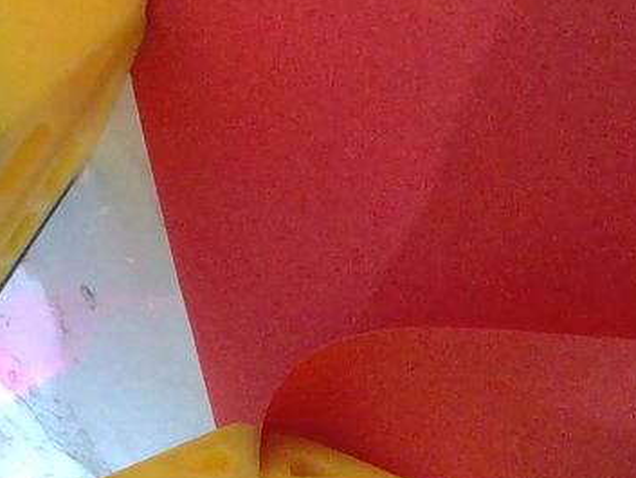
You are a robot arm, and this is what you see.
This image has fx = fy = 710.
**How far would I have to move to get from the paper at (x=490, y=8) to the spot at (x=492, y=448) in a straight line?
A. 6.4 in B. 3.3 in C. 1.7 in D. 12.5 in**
C. 1.7 in

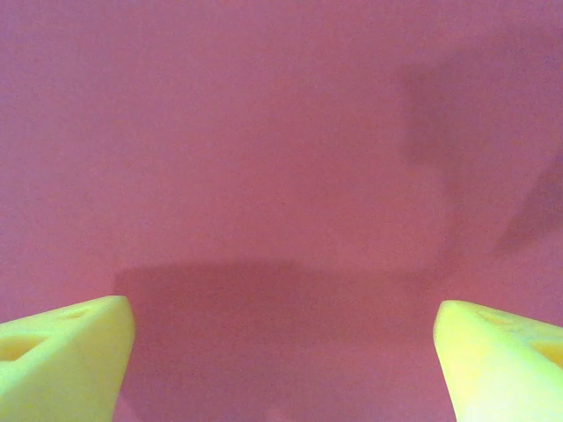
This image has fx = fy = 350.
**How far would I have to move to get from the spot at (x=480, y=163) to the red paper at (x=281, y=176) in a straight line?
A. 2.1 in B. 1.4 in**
A. 2.1 in

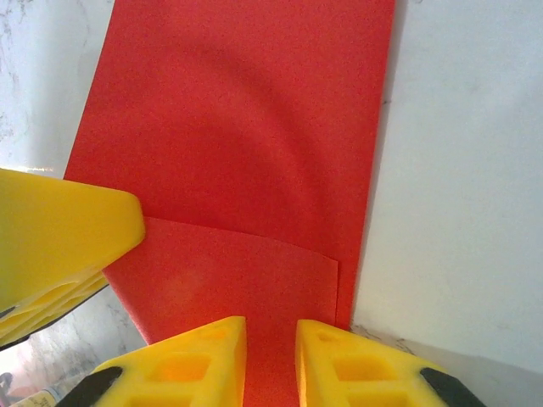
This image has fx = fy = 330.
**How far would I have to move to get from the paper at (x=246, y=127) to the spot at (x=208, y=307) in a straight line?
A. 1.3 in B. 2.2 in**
B. 2.2 in

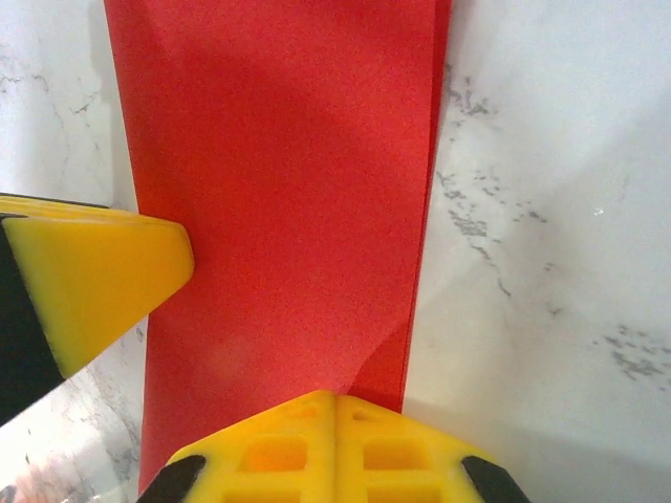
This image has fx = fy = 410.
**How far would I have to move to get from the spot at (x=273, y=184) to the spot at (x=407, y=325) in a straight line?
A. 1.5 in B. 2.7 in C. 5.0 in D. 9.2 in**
A. 1.5 in

